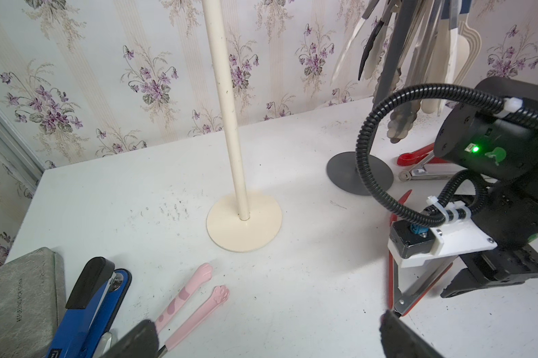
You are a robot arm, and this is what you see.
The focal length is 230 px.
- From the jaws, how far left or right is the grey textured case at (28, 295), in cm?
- Left: 32.2 centimeters.
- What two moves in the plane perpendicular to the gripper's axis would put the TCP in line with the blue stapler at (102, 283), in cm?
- Left: 22.4 centimeters; down: 14.3 centimeters.
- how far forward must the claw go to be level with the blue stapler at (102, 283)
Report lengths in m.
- Roughly 0.164 meters.
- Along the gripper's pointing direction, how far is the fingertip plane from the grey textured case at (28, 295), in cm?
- Roughly 15.6 centimeters.
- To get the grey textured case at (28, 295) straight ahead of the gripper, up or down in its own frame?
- Down.
